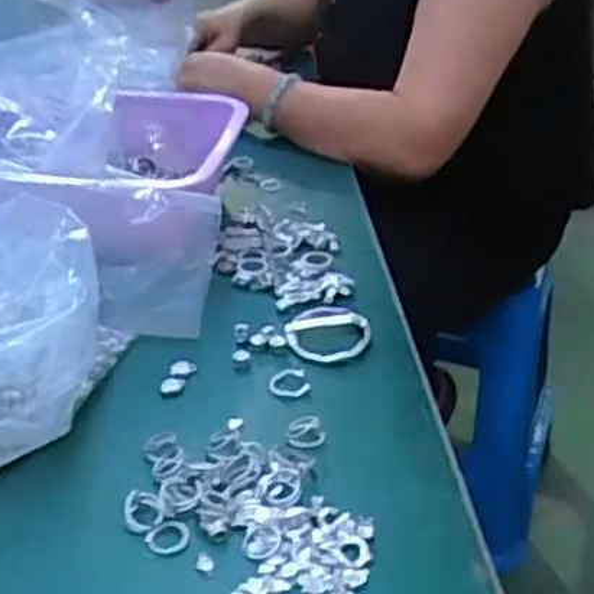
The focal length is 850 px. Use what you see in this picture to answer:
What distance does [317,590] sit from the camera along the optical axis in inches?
16.31

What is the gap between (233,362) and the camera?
1.910 feet

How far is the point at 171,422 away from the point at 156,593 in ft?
0.415

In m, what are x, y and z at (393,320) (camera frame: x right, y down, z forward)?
(0.071, 0.017, 0.619)

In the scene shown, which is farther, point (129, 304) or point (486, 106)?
point (486, 106)

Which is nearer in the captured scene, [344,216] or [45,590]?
[45,590]

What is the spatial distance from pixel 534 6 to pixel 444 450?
485mm

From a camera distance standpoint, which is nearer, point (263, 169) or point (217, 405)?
point (217, 405)

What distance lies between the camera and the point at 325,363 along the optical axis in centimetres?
57.5

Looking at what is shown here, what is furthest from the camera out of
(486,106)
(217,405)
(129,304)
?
(486,106)

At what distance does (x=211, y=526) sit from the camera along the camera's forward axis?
44.7cm

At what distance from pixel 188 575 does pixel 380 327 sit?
24.8 centimetres

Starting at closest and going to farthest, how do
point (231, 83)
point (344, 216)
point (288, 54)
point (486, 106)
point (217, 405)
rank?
point (217, 405) < point (344, 216) < point (486, 106) < point (231, 83) < point (288, 54)

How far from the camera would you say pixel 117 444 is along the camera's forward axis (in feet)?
1.658

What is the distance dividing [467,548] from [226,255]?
0.346 metres

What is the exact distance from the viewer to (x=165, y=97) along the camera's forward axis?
31.33 inches

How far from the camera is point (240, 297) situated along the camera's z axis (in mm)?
650

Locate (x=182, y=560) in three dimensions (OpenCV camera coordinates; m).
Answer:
(-0.059, 0.135, 0.435)

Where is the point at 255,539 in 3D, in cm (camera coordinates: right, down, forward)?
(-2.2, 12.7, 44.2)

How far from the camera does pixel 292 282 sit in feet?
2.169

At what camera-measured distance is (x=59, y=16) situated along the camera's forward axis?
93.6 cm

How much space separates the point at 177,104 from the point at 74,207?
0.916ft

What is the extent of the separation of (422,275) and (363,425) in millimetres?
483
